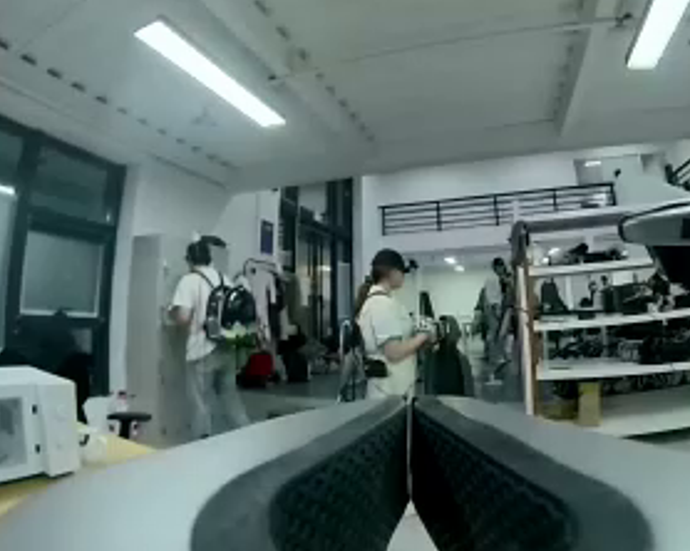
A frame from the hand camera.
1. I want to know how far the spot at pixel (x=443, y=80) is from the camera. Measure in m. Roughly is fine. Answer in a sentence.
The distance between the lens and the spot at pixel (x=443, y=80) is 2.56 m.
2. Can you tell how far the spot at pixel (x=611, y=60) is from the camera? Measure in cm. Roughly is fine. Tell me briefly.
The spot at pixel (x=611, y=60) sits 203 cm from the camera.
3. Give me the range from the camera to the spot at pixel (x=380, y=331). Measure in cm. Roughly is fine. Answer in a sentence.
Relative to the camera, the spot at pixel (x=380, y=331) sits at a depth of 202 cm.
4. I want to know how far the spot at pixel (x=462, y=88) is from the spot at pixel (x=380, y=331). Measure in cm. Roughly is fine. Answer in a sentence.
The distance separating the spot at pixel (x=462, y=88) and the spot at pixel (x=380, y=331) is roughly 204 cm.
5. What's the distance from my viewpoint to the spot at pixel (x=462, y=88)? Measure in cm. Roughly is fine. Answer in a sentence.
The distance between the lens and the spot at pixel (x=462, y=88) is 265 cm.
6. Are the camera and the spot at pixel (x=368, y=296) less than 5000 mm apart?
yes
